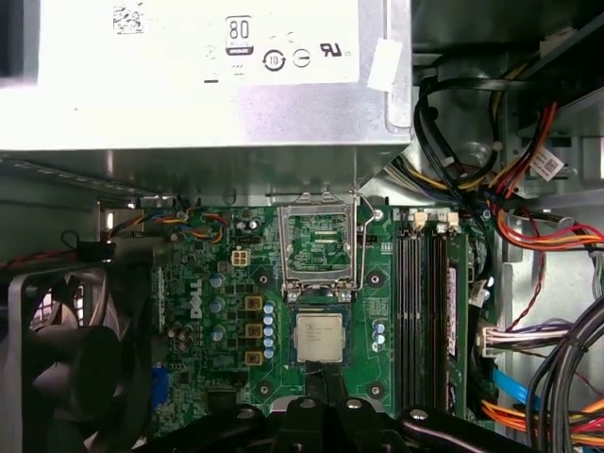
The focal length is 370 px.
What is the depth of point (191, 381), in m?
0.256
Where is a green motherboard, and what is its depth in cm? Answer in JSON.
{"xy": [218, 378], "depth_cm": 25.6}
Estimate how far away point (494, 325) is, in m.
0.252
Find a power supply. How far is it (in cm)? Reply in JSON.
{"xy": [190, 76], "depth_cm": 11.2}
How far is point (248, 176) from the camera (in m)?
0.175
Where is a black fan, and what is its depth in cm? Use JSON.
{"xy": [57, 350], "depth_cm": 14.6}
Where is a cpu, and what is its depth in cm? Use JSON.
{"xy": [320, 338], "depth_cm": 24.8}
